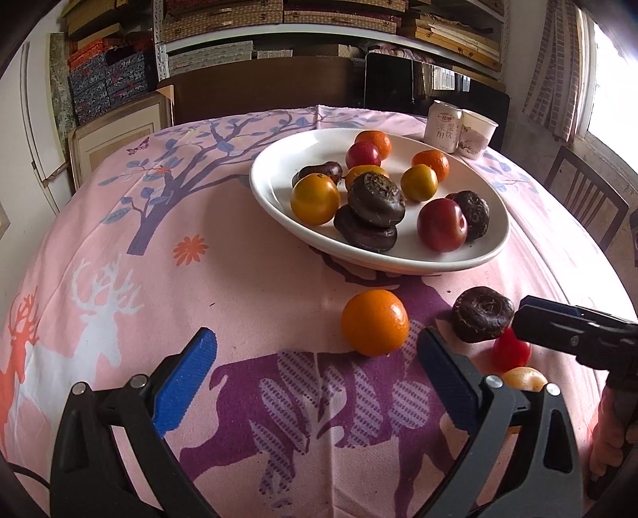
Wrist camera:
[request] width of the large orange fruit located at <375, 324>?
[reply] 3.4 cm
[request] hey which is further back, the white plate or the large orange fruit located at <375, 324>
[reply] The white plate
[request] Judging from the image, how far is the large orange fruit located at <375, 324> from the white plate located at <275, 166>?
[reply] 19.0 cm
